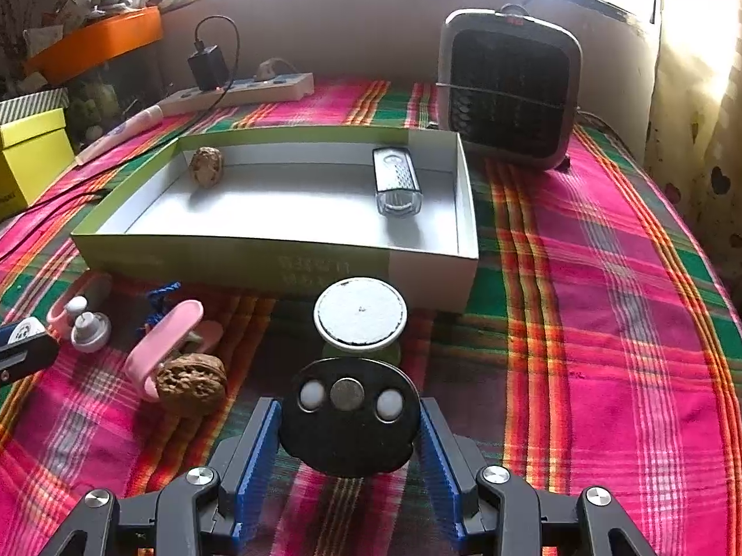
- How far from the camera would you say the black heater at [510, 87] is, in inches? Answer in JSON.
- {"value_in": 8.3}
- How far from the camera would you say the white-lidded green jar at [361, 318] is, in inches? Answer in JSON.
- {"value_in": 5.1}
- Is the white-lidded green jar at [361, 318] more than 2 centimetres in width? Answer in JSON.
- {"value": true}
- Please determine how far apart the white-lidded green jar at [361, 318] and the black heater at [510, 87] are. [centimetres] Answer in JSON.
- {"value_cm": 22.8}
